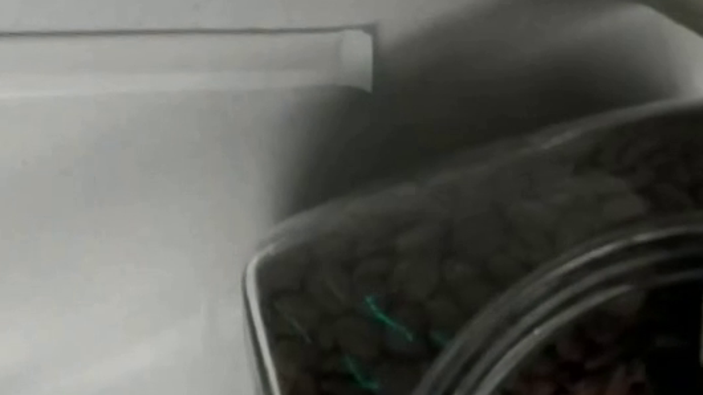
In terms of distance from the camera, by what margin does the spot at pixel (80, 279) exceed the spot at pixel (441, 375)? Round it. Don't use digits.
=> twelve centimetres
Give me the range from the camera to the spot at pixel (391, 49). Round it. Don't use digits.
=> twenty-four centimetres
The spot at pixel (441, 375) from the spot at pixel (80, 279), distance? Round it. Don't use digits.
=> fifteen centimetres
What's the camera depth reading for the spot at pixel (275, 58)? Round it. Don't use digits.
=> twenty-four centimetres
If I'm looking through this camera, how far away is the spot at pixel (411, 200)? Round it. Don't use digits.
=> nineteen centimetres
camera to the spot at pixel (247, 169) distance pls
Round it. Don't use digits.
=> twenty-five centimetres
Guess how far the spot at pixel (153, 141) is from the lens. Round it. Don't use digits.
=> twenty-five centimetres
